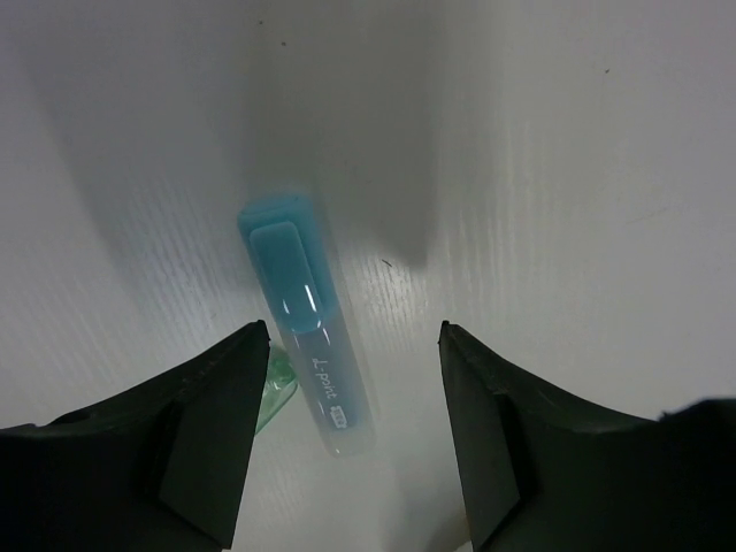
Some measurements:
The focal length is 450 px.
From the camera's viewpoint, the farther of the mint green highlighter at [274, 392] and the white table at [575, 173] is the mint green highlighter.
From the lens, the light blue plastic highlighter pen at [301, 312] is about 6.0 inches away.
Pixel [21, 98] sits 4.9 inches from the camera.
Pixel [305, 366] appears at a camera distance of 6.8 inches.
